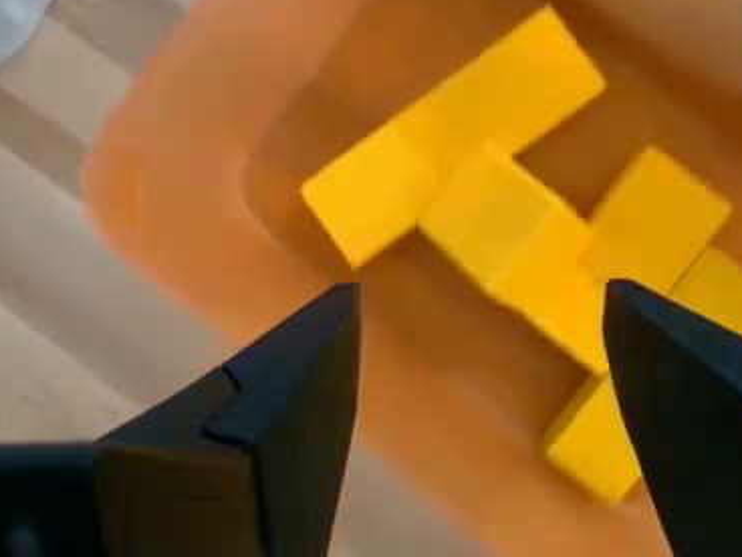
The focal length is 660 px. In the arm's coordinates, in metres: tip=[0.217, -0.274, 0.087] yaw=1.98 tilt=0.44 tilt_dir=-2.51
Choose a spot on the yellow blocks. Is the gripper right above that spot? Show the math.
Yellow blocks: pixel (517, 214)
Where the gripper would land: (492, 280)
Gap right in the picture: about 0.007 m
Gap up in the picture: about 0.018 m
Picture right, in the arm's axes = (cos(yaw), sin(yaw)) = (cos(1.98), sin(1.98)) = (-0.398, 0.917)
Picture up, in the arm's axes = (-sin(yaw), cos(yaw)) = (-0.917, -0.398)
Move = gap right * picture right + gap up * picture up = 0.007 * (-0.398, 0.917) + 0.018 * (-0.917, -0.398) = (-0.019, -0.001) m
New position = tip + move = (0.217, -0.274) + (-0.019, -0.001) = (0.198, -0.275) m
Length of the move = sqrt((-0.019)^2 + (-0.001)^2) = 0.019 m
Lined up (within 0.02 m)? 0.019 < 0.02, so yes
